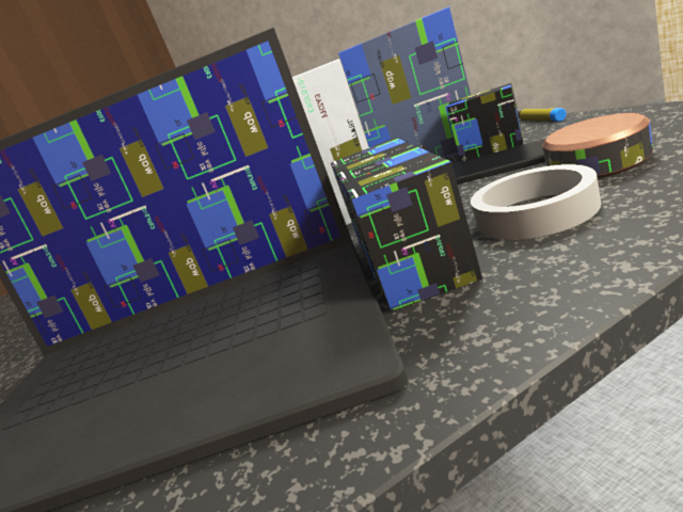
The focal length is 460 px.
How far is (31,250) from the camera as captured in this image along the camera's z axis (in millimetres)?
435

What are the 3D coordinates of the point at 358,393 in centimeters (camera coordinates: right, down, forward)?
(0.9, 7.3, 24.7)

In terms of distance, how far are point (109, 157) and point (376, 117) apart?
37.6cm

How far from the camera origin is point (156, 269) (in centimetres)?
44.7

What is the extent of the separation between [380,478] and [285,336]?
13.9 cm

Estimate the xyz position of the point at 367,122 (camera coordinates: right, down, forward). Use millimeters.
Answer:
(37, -192, 670)

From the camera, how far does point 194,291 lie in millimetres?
456

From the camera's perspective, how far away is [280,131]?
1.394ft

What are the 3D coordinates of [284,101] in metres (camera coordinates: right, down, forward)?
(-0.052, -0.140, 0.419)

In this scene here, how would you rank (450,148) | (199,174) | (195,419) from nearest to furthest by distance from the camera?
(195,419) → (199,174) → (450,148)

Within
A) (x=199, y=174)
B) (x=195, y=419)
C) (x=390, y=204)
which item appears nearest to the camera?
(x=195, y=419)

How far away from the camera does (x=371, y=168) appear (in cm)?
36.1

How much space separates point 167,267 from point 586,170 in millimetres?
381

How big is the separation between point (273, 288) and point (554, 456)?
2.643ft

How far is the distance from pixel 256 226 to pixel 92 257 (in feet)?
0.539

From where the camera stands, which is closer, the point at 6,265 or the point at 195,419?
the point at 195,419

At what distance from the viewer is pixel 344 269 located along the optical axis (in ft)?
1.308

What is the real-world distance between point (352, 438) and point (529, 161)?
1.291 feet

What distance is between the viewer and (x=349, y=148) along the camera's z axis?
52.9 centimetres

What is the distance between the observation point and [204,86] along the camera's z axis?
41.1 cm

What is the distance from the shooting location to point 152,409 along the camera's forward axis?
296 mm
